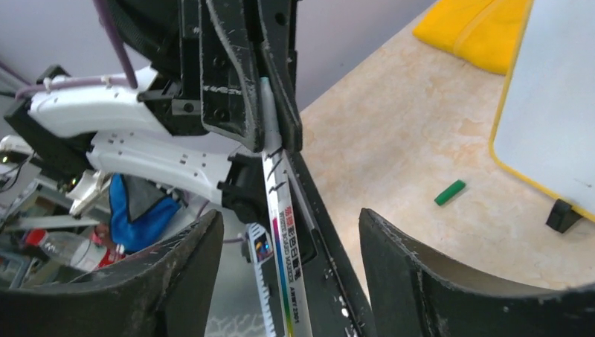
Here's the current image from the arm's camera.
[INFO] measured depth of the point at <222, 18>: 16.2 cm
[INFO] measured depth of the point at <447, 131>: 47.0 cm
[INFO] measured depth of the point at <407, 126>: 52.2 cm
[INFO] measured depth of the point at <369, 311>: 39.4 cm
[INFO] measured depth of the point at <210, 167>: 46.4 cm
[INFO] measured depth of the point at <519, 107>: 33.1 cm
